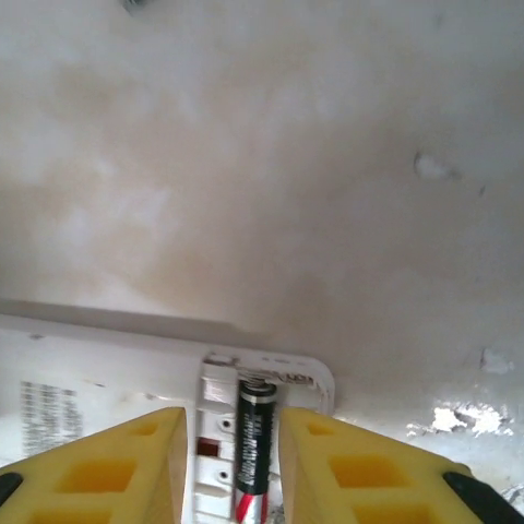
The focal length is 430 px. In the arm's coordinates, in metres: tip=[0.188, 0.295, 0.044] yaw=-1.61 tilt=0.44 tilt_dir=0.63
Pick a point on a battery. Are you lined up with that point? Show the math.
Battery: at (253, 420)
Spot straight below the gripper: (257, 387)
Error right in the image ≈ -0.001 m
Error up in the image ≈ -0.009 m
Image right, in the arm's axes = (cos(yaw), sin(yaw)) = (cos(-1.61), sin(-1.61)) = (-0.039, -0.999)
Image up, in the arm's axes = (-sin(yaw), cos(yaw)) = (0.999, -0.039)
Move = error right × image right + error up × image up = -0.001 × (-0.039, -0.999) + (-0.009) × (0.999, -0.039) = (-0.009, 0.001) m
Target = tip + move = (0.188, 0.295) + (-0.009, 0.001) = (0.179, 0.296) m
Length of the move = √((-0.009)² + 0.001²) = 0.009 m
Lined up (within 0.02 m)? 0.009 < 0.02, so yes
